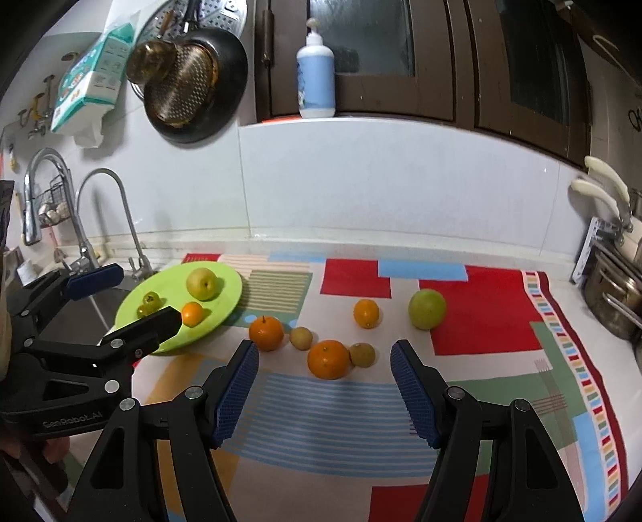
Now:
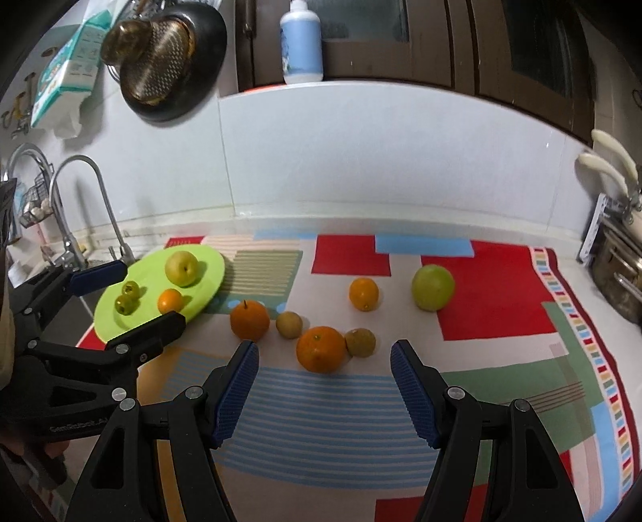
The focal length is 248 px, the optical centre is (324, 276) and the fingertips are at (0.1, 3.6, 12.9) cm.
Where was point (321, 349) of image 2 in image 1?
[328, 358]
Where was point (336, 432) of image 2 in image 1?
[340, 429]
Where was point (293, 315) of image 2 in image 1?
[304, 330]
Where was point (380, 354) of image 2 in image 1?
[379, 365]
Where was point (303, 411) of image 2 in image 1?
[310, 411]
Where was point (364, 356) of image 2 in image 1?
[365, 366]
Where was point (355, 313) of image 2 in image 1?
[358, 330]
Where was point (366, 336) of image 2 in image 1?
[367, 349]
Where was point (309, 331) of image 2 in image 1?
[319, 343]
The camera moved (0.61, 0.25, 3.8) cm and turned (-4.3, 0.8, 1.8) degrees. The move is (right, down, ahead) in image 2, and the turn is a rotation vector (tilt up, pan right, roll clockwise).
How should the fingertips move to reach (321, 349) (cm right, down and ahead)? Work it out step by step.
In image 1: (328, 358)
Lens distortion: too large to triangulate
Estimated depth ≈ 19.0 cm
Right of the camera ≈ -0.3 cm
Down from the camera ≈ 5.8 cm
From the fingertips = (right, down, depth) - fingertips = (-0.3, 5.8, 19.0) - (0.1, 3.6, 12.9) = (-0.4, 2.2, 6.1) cm
Would the fingertips close on that exact spot? no
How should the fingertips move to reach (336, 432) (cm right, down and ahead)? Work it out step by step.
In image 1: (340, 429)
Lens distortion: significant, but it mostly cancels in the depth
With the camera's turn undone = (340, 429) rotated by (4.3, -0.8, -1.8) degrees = (340, 404)
Shift in y = 404 - 432 = -28 px
Pixels from centre = 404 - 276 = 128 px
Depth = (focal length · move down - pixels from centre · move ahead) / shift = (248 · 0.25 - 128 · 3.8) / (-28) = (62 - 486.4) / (-28) = -424.4 / (-28) = 15.2 cm
Right of the camera ≈ 0.8 cm
Down from the camera ≈ 11.2 cm
From the fingertips = (right, down, depth) - fingertips = (0.8, 11.2, 15.2) - (0.1, 3.6, 12.9) = (0.7, 7.6, 2.3) cm
Would the fingertips close on that exact spot? no
